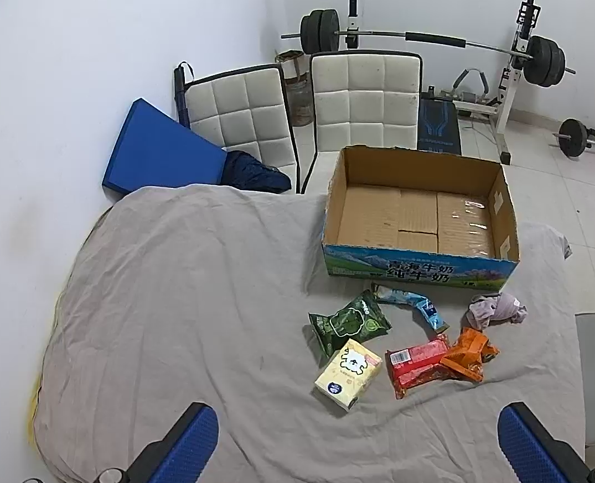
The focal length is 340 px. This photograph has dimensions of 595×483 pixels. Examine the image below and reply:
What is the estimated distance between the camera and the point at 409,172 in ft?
2.266

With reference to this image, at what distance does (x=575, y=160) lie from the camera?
1.779m

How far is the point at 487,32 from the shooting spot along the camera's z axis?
1628 mm

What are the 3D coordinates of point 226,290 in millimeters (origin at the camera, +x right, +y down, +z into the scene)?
(-141, 93, 650)

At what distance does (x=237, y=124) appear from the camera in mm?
1235

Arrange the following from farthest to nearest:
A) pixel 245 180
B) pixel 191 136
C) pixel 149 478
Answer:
pixel 245 180
pixel 191 136
pixel 149 478

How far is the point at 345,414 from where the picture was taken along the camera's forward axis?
47.3cm

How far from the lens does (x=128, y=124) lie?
0.894m

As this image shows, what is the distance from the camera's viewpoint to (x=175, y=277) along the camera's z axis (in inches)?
27.31

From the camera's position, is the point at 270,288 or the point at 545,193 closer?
the point at 270,288

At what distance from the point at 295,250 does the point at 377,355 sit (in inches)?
10.55

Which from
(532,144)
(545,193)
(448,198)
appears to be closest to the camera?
(448,198)

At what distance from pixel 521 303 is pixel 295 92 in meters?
2.047

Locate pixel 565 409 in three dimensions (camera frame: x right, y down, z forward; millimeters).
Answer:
(454, 273, 389)

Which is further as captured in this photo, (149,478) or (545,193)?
(545,193)

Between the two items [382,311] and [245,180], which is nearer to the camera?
[382,311]

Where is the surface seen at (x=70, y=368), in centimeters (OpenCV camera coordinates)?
(-52.8, 24.7, 60.0)

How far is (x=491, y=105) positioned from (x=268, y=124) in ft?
5.579

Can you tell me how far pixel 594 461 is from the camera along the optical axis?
72.6 centimetres

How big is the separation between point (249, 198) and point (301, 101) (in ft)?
5.498

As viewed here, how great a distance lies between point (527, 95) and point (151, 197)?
2.448 m

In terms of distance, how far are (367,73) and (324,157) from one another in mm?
387

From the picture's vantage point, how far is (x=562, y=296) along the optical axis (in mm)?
518
